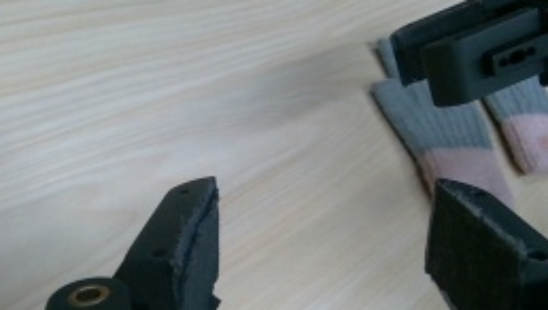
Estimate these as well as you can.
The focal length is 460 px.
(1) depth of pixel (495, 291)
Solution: 2.9 in
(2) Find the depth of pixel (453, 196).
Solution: 3.5 in
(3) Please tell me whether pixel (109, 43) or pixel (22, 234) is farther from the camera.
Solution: pixel (109, 43)
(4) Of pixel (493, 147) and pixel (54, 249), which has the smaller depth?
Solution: pixel (54, 249)
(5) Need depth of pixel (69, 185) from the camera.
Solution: 8.8 in
